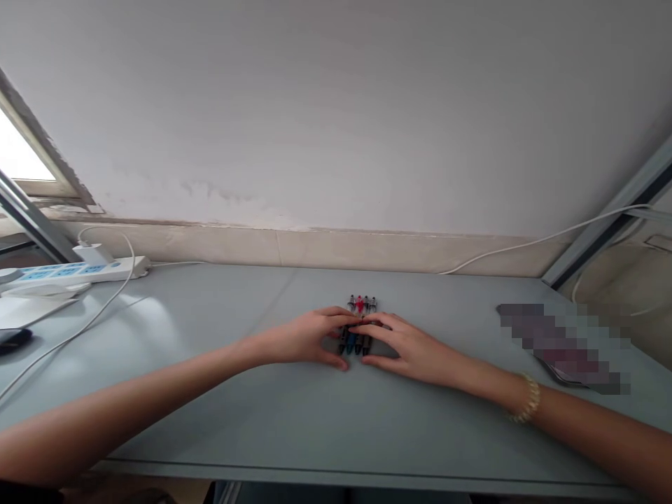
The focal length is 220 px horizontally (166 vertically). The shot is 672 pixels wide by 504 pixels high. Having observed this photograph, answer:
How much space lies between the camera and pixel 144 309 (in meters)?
0.644

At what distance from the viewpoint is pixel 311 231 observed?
472mm

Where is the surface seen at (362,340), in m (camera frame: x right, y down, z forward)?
(0.040, 0.173, 0.321)

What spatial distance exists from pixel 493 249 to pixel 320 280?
1.359 feet

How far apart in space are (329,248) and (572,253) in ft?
1.670

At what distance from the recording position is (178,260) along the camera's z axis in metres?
0.572

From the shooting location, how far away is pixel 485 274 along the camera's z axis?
0.516 metres

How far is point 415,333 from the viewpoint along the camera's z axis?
271 mm

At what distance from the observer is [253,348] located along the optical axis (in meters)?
0.233

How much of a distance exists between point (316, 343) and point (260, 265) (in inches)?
13.78

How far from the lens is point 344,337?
1.071 feet

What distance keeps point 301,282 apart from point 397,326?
0.331 metres

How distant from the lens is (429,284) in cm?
51.9

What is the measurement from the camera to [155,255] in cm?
56.7

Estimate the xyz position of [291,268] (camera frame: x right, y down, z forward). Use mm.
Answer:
(-112, 54, 556)

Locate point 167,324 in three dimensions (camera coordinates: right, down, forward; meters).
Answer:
(-0.509, 0.291, 0.683)

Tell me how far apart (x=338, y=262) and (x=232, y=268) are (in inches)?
11.01

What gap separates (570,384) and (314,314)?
1.151 ft
